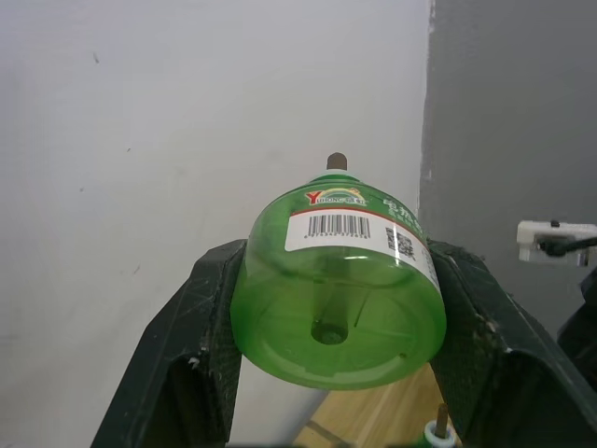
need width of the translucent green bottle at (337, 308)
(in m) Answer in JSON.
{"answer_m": 0.046}
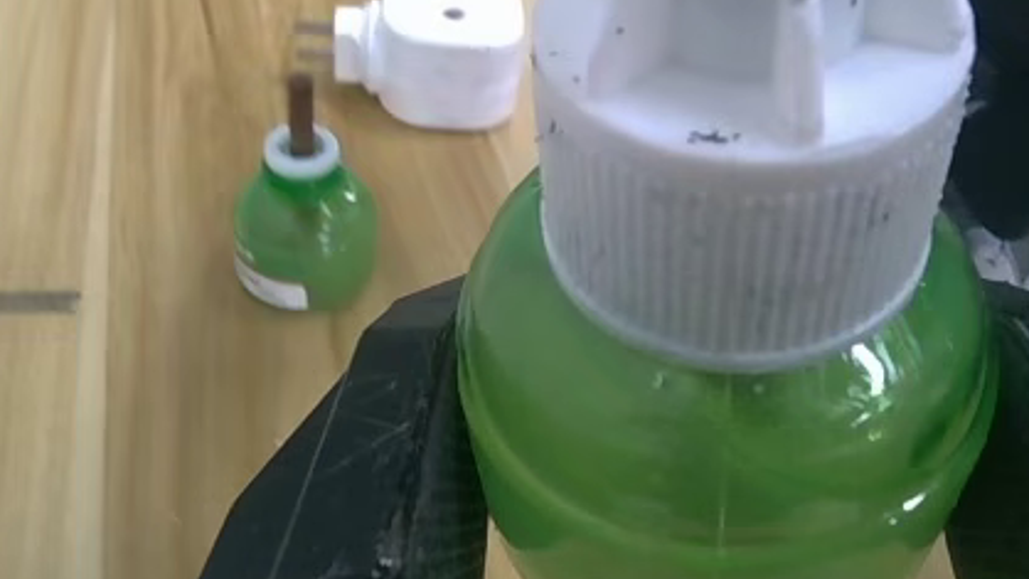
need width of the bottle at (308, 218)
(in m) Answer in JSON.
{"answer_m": 0.038}
